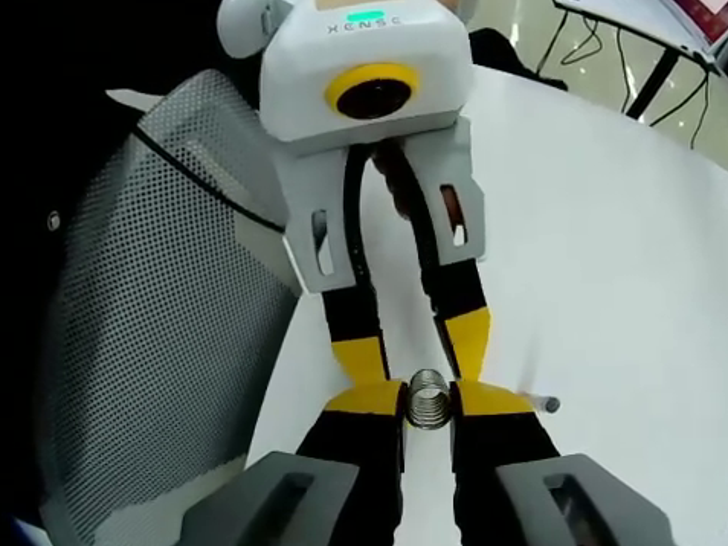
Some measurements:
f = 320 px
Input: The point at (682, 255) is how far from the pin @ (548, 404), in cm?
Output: 27.9
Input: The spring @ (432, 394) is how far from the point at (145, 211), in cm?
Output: 19.2
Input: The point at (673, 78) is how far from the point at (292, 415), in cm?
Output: 296.4
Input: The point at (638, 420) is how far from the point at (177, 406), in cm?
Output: 39.7
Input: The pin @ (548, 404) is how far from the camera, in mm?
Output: 168
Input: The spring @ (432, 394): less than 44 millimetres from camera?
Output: No.
